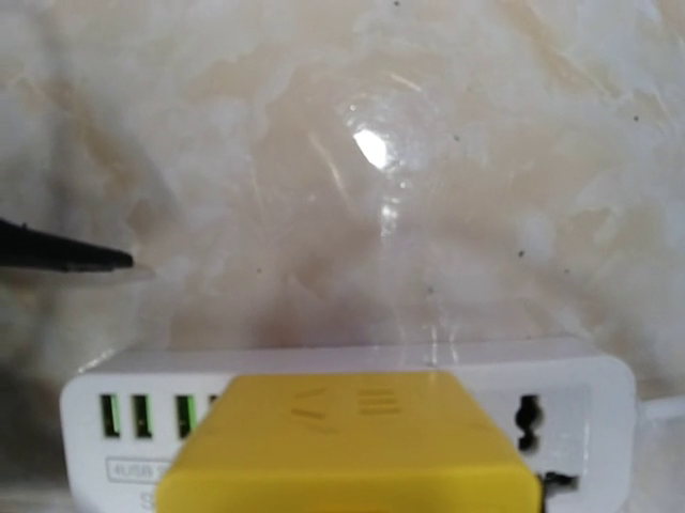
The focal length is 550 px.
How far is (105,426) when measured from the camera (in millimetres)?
140

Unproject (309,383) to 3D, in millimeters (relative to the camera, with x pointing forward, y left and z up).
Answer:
(134, 7, -32)

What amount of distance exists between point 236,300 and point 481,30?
117 mm

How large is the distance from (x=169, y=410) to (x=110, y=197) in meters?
0.073

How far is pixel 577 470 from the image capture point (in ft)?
0.453

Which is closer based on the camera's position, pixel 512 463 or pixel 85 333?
pixel 512 463

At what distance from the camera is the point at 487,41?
166 millimetres

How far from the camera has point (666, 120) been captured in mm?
165

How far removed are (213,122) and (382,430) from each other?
0.112m

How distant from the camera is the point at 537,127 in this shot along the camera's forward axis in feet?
0.545

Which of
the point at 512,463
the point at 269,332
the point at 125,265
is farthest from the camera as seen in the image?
the point at 269,332

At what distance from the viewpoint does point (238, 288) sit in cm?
16.8

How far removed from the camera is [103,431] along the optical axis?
0.458 ft

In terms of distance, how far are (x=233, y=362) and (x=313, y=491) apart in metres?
0.079

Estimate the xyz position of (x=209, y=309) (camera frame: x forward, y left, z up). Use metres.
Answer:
(0.169, 0.040, -0.017)

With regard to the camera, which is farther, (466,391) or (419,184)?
(419,184)

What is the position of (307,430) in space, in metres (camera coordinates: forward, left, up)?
(0.099, 0.006, -0.032)

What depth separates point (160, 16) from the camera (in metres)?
0.167

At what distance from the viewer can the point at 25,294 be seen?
16.9 cm

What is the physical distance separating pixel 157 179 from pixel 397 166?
0.076 m

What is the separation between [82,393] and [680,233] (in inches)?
7.58

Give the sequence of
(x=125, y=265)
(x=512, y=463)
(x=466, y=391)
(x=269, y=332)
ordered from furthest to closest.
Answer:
(x=269, y=332), (x=125, y=265), (x=466, y=391), (x=512, y=463)

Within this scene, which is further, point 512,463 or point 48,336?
point 48,336
